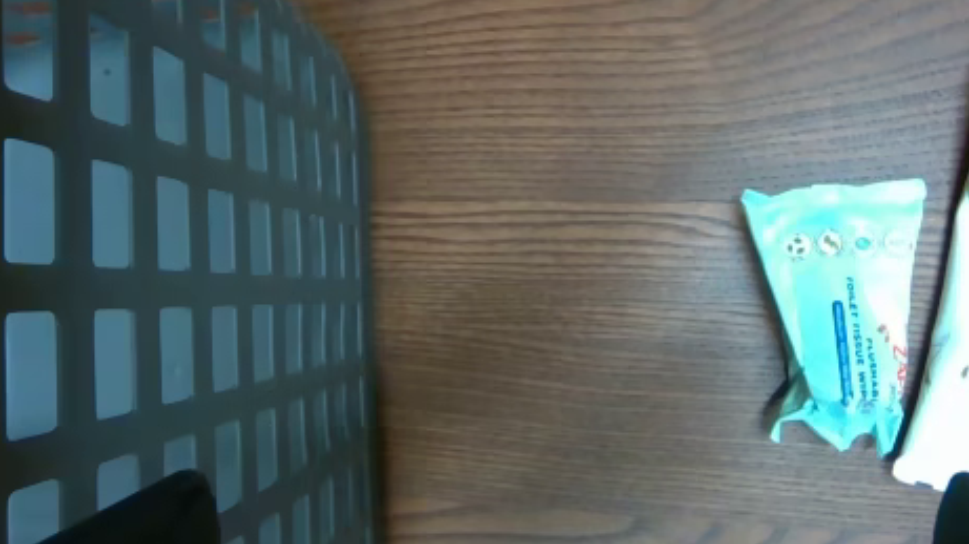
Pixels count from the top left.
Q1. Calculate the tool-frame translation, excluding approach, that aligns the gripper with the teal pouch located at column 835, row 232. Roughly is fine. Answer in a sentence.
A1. Move the gripper 5in to the right and 2in down.

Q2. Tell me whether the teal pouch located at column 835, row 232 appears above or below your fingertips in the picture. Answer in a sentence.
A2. In the picture, the teal pouch located at column 835, row 232 is above the fingertips.

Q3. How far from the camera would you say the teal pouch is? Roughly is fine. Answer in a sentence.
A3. It's about 13in away.

